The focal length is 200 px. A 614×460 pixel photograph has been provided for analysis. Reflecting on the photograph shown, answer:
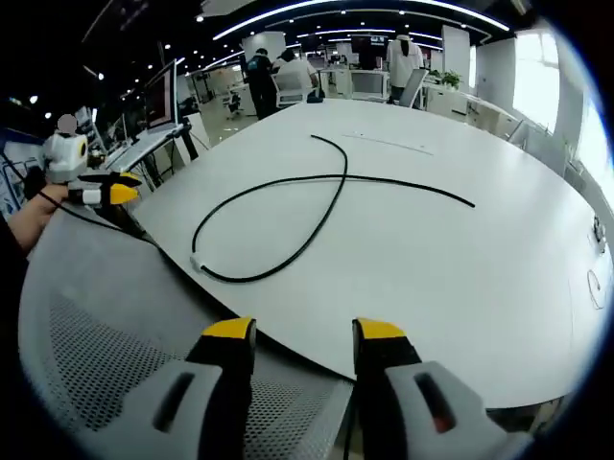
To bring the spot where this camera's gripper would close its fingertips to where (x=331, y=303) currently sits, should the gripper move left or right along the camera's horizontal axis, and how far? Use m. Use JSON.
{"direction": "right", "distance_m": 0.024}

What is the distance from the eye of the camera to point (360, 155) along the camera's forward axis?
39.1 cm

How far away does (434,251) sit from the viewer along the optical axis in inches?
9.29

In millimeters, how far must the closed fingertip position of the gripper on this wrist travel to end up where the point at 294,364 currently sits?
98

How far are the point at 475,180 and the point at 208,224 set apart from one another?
1.762ft

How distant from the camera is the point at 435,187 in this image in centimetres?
30.7

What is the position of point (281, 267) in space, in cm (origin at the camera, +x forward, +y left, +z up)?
(26.1, 3.4, -4.6)

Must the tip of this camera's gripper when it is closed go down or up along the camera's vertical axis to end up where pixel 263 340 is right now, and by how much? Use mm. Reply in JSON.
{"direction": "down", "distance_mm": 63}

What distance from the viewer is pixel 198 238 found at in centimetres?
32.4

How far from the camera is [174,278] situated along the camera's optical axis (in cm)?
28.1

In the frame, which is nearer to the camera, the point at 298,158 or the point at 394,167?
the point at 394,167

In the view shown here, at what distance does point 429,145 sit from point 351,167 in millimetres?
227

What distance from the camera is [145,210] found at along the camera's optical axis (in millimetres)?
431

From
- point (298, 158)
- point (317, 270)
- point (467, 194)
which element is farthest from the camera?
point (298, 158)

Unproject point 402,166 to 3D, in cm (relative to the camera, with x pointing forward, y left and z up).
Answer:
(35.3, -18.7, 13.1)

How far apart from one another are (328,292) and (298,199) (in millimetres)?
169

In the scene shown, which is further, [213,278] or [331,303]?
[213,278]

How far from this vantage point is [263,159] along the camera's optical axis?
442mm

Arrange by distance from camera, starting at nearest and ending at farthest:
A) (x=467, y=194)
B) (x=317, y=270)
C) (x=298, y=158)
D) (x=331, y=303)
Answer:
1. (x=331, y=303)
2. (x=317, y=270)
3. (x=467, y=194)
4. (x=298, y=158)

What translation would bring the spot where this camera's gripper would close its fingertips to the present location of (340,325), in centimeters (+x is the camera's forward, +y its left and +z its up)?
(8.0, -3.2, -4.0)

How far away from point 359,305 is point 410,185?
230mm

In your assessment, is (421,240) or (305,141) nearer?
(421,240)

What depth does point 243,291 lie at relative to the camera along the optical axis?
0.25 meters

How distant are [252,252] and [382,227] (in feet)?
0.62

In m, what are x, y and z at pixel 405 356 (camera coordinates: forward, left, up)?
(0.065, -0.040, -0.051)

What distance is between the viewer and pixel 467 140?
39.9 cm

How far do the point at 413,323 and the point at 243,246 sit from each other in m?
0.25
